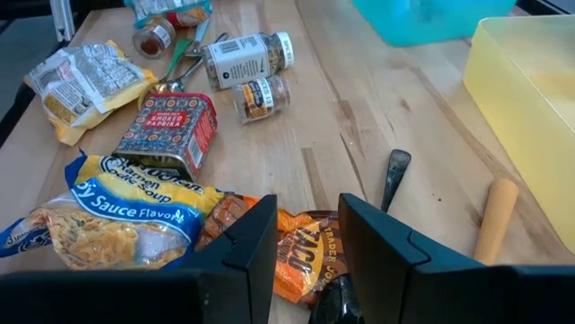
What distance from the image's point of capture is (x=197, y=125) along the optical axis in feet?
0.866

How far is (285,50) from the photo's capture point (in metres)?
0.355

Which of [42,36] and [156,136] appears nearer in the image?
[156,136]

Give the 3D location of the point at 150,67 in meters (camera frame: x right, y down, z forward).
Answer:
(-0.187, -0.128, 0.401)

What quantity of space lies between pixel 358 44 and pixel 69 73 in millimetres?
365

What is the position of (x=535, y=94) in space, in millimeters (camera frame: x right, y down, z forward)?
(202, -53, 234)

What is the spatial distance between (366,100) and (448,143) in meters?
0.100

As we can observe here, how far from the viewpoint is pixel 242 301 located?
52 mm

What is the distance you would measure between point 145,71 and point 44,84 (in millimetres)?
104

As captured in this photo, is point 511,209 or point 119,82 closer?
point 511,209

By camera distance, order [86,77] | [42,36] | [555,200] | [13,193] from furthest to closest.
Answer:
[42,36] → [86,77] → [13,193] → [555,200]

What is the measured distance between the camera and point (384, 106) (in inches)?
12.97

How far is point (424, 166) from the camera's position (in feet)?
0.898

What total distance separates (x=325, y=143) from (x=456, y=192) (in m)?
0.126

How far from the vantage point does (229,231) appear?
75mm

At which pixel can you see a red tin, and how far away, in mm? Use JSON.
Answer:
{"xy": [165, 126], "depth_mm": 260}

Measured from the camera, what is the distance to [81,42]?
0.459m

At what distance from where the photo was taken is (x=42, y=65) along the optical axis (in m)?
0.335

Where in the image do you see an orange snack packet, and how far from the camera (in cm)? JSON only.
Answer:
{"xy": [301, 256], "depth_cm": 21.1}
